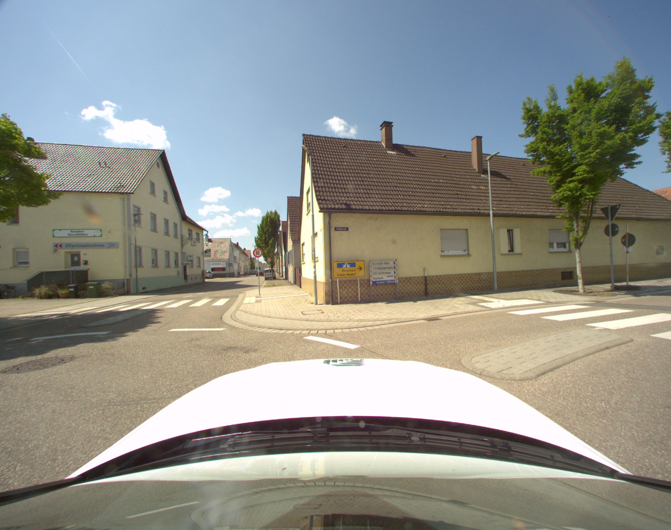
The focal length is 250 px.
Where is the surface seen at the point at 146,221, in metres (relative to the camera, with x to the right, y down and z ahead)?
(-17.51, -3.73, 22.74)

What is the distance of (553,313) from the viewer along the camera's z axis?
7296 mm

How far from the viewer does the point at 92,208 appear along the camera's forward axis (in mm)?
19176

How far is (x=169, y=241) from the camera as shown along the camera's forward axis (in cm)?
2729

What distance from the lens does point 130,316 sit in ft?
29.3

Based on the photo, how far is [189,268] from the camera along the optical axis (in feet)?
107

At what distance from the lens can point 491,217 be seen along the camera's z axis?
1205cm

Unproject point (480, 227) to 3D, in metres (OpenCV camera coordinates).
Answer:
(7.02, -1.75, 12.52)

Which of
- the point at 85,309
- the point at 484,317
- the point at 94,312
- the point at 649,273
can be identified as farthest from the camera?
the point at 649,273

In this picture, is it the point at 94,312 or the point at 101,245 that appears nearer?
the point at 94,312

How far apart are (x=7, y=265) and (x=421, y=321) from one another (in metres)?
28.2

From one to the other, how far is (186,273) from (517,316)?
34.8 m

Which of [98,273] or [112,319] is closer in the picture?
[112,319]

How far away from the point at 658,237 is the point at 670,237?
4.13ft

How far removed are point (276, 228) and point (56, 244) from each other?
69.2ft

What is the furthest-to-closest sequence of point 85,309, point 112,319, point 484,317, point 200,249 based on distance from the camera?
point 200,249
point 85,309
point 112,319
point 484,317

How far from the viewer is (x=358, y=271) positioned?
10.4m

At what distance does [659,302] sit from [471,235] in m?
6.32

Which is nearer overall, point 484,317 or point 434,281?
point 484,317

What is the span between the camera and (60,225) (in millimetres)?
18691

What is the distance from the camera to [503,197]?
13996 mm

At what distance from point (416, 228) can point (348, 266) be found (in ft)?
12.5

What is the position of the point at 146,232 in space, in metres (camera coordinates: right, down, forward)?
(-17.45, -2.75, 22.63)
